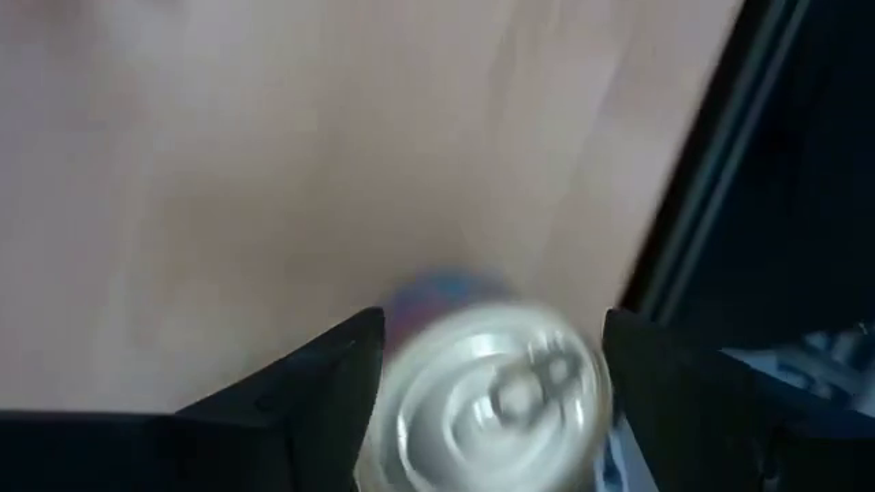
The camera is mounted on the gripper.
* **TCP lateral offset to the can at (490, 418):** 6 mm right
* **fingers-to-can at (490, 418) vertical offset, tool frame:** 47 mm down
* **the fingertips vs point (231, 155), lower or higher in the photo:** lower
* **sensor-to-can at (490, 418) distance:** 146 mm
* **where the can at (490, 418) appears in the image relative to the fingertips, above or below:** below
